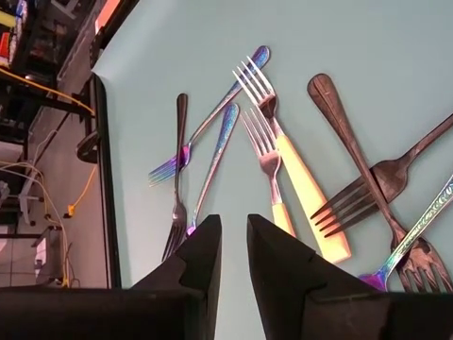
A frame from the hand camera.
If a flash went off at the camera, which object would its light reach first, the dark fork at x=350, y=204 or the glossy iridescent blue-purple fork at x=161, y=174?
the dark fork
If this photo were mirrored horizontally, on which side of the gripper would the glossy iridescent blue-purple fork at x=161, y=174 appear, left or right?
right
If the arm must grab whichever item is horizontally nearer the right edge of the image, which does it take, the glossy iridescent blue-purple fork at x=161, y=174 or the dark fork at x=350, y=204?
the dark fork
Bucketing x into two bins where bin 0 is the right half, which does the dark fork at x=350, y=204 fall in, column 0 or column 1?
column 0
